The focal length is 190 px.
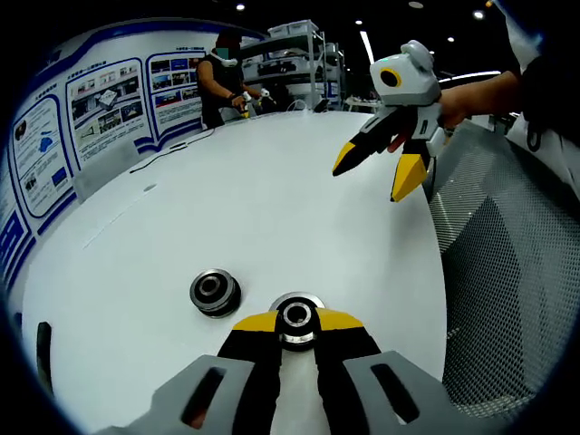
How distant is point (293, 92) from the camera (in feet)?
8.174

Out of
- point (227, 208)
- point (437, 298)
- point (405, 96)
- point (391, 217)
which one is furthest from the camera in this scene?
point (227, 208)

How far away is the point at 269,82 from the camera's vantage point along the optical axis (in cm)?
224.9

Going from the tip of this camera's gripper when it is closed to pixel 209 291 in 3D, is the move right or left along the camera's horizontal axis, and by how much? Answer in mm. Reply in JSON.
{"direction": "left", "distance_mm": 74}

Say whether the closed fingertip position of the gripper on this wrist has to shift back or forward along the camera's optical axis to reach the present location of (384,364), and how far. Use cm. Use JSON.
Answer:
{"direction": "back", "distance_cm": 6.6}

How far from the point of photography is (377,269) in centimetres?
16.8

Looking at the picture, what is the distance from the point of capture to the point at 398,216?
0.751 ft

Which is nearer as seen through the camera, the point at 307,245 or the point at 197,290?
the point at 197,290

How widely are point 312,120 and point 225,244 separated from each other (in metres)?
0.901

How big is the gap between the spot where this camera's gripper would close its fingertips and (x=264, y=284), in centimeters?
6.0

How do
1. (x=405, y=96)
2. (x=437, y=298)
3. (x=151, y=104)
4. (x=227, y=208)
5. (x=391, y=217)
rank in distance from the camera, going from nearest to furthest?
(x=437, y=298) < (x=405, y=96) < (x=391, y=217) < (x=227, y=208) < (x=151, y=104)

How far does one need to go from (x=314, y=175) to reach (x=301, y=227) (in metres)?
0.148

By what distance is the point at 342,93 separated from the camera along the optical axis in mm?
3161

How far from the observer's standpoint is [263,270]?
18.0 cm

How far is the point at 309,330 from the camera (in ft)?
0.368

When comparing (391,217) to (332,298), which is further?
(391,217)

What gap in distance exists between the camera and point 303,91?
2.545 metres

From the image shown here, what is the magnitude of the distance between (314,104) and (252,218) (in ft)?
7.712

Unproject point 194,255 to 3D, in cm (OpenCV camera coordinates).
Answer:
(-11.7, 3.8, 20.1)

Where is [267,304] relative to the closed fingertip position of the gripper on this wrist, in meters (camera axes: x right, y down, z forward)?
(-0.026, 0.010, 0.034)

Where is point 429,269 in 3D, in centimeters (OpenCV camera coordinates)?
(13.8, 4.8, 15.7)

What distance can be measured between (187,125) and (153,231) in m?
2.406

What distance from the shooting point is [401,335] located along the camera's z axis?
0.113 meters

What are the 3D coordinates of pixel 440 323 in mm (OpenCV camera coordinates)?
(124, 85, 111)

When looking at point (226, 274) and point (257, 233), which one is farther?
point (257, 233)

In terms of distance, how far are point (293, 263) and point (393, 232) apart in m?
0.124

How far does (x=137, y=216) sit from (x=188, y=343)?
305mm
